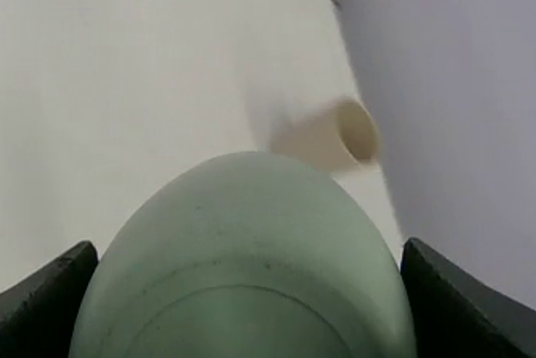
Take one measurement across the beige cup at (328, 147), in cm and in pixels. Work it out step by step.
Actual size ≈ 6.5 cm
Endpoints: (312, 117), (341, 169)
Apparent size = √((341 - 312)² + (169 - 117)²) = 60 px
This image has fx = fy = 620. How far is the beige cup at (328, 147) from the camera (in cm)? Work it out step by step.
Distance = focal length × actual size / apparent size = 620 × 6.5 / 60 = 67.2 cm
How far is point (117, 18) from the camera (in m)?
0.605
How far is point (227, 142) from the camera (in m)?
0.662
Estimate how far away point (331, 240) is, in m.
0.098
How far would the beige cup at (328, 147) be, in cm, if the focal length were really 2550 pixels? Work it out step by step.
Distance = focal length × actual size / apparent size = 2550 × 6.5 / 60 = 276.2 cm
